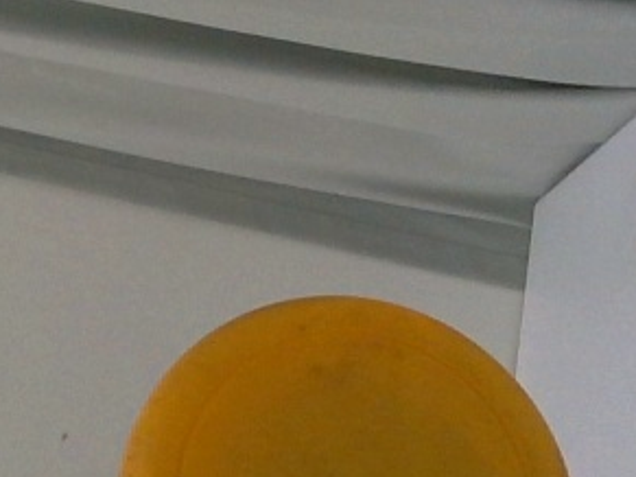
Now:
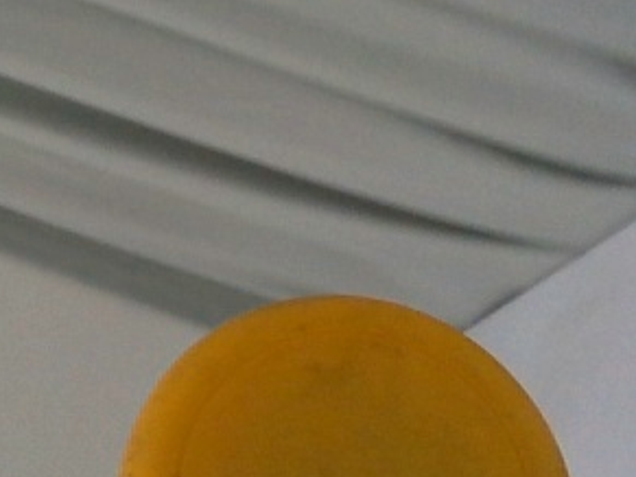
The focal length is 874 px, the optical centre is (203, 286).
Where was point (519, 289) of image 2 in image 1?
[596, 142]
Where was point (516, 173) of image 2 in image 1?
[579, 8]
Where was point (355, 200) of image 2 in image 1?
[404, 67]
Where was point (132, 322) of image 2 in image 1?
[190, 234]
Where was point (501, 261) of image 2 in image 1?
[573, 113]
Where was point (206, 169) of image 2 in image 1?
[241, 58]
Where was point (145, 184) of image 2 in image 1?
[181, 86]
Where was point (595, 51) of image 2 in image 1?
out of view
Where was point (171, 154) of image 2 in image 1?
[202, 47]
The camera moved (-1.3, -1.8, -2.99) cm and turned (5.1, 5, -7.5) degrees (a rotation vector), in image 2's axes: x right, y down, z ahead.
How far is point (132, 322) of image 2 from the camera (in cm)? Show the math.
Match in image 1: (190, 234)
Lens distortion: small
With the camera's turn undone = (190, 234) rotated by (-5.1, -5, 7.5) degrees = (116, 305)
Disparity in y = 305 - 322 = -17 px
Pixels from centre = 305 - 286 = 19 px
Depth = (focal length · move down - pixels from centre · move ahead) / disparity = (874 · (-1.8) - 19 · (-2.99)) / (-17) = (-1573.2 - (-56.81)) / (-17) = -1516.39 / (-17) = 89.2 cm
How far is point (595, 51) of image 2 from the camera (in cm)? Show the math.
Match in image 1: out of view, so can't triangulate
Depth ≈ 48.9 cm
